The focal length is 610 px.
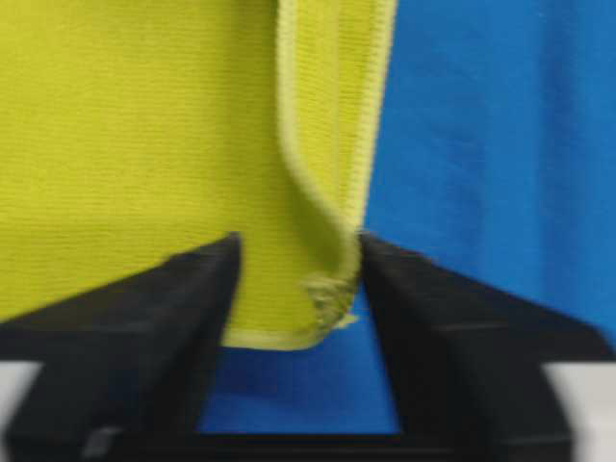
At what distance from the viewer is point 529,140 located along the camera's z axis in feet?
0.642

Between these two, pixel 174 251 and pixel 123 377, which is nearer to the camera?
pixel 123 377

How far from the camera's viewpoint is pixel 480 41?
7.83 inches

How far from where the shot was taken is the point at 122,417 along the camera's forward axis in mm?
88

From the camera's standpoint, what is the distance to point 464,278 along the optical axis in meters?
0.120

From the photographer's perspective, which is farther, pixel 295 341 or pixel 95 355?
pixel 295 341

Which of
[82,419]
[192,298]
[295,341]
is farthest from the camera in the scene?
[295,341]

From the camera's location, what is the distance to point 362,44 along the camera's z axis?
19.4cm

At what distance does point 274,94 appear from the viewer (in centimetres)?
18.8

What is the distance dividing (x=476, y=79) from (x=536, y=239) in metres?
0.055

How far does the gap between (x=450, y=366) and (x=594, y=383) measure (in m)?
0.020

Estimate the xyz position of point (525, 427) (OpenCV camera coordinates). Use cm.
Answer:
(3.2, 2.8, 8.6)

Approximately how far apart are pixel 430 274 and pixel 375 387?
76 millimetres

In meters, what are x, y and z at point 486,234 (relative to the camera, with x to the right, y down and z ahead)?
(0.060, 0.002, 0.192)

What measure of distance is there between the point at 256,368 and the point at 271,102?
0.082 meters

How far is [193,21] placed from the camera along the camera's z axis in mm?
185

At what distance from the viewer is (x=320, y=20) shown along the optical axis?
0.614 ft

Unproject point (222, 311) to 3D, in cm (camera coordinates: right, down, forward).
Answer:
(-1.7, 2.0, 14.5)

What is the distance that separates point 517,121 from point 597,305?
64 millimetres

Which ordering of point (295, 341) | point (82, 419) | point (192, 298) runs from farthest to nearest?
point (295, 341), point (192, 298), point (82, 419)

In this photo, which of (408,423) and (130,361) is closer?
(130,361)

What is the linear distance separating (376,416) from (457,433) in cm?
10.0

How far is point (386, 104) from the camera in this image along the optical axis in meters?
0.199
